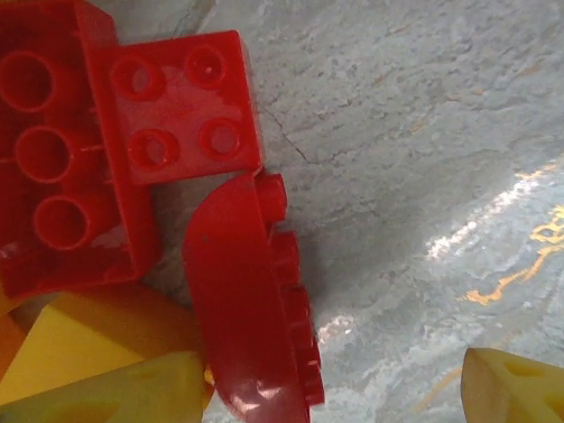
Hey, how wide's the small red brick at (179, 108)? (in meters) 0.030 m
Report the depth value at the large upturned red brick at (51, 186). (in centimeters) 10.6 cm
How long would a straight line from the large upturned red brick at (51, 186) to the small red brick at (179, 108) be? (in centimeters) 3.8 cm
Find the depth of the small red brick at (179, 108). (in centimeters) 10.0 cm
